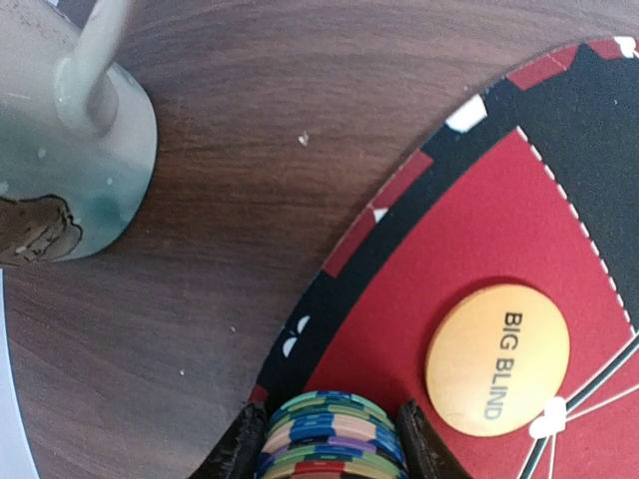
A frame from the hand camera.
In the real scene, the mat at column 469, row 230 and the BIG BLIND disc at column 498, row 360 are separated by 4.1 centimeters, point to point.
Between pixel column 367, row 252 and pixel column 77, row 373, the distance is 12.6 centimeters.
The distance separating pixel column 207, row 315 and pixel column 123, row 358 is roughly 4.2 centimeters.
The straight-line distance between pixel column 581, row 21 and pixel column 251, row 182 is 14.8 centimeters.
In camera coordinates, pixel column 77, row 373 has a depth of 10.5 centimeters.
